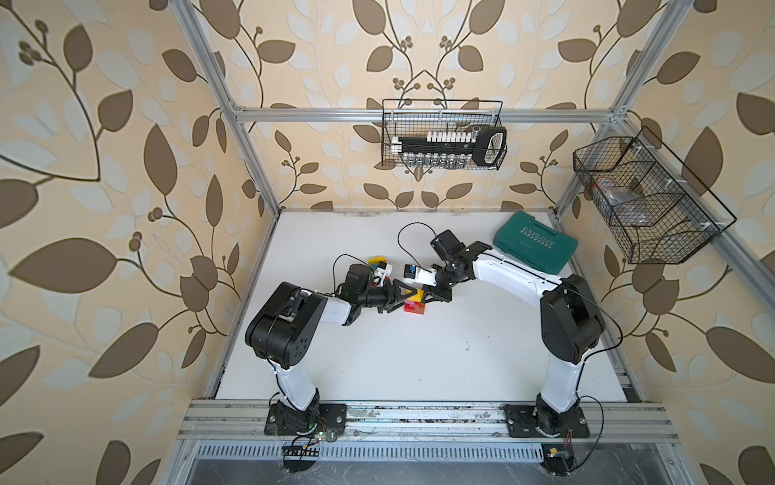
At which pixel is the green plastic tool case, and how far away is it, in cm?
(520, 236), 108.4 cm
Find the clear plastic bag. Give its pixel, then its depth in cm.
(613, 195), 73.9 cm
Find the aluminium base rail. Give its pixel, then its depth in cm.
(213, 431), 74.1 cm
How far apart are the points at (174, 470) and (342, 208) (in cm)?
92.0
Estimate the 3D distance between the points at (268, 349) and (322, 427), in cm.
38.0
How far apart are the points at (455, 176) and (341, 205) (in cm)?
48.4
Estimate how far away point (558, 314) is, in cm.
48.5
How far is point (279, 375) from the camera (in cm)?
54.9
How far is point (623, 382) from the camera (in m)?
0.831
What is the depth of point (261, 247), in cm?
117.9
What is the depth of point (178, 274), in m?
0.742
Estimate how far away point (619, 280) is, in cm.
94.0
